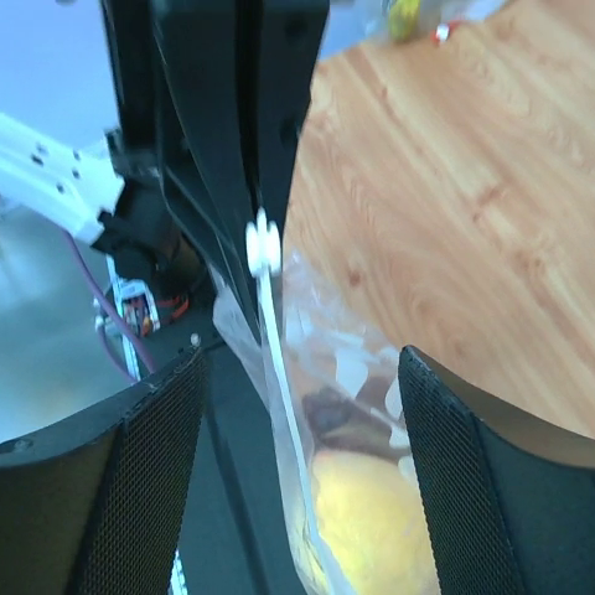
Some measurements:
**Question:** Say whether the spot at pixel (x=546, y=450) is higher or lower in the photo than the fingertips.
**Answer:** lower

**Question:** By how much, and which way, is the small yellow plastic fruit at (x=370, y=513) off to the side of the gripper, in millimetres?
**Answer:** right by 34 mm

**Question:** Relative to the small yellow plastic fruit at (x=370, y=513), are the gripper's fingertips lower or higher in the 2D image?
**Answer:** higher

